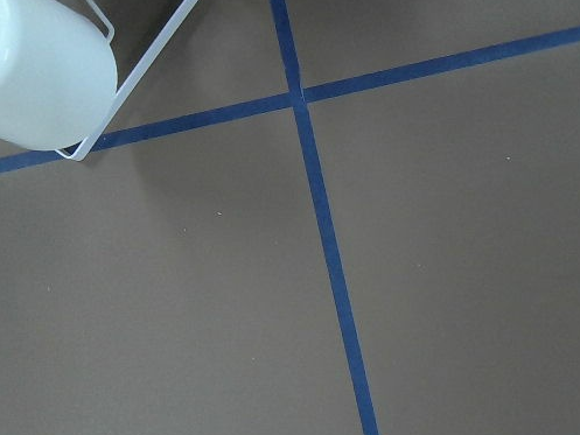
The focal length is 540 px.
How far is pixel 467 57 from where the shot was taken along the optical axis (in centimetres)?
35.2

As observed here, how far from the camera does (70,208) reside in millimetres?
364

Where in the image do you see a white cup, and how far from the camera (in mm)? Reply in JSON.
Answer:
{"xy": [5, 53], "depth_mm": 201}

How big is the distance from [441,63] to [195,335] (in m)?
0.241

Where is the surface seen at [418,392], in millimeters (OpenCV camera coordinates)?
(85, 116, 354)

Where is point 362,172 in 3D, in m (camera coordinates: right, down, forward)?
(0.047, -0.030, 0.356)

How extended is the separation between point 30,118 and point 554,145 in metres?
0.305

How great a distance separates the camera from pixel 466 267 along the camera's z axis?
35.3cm

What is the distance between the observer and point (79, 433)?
365 millimetres

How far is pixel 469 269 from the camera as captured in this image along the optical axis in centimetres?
35.3

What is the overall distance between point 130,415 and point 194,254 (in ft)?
0.384

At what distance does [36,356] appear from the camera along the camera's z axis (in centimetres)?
36.6

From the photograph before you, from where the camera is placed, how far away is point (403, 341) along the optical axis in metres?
0.355

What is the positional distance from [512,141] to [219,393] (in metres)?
0.254

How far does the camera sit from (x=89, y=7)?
0.359 metres
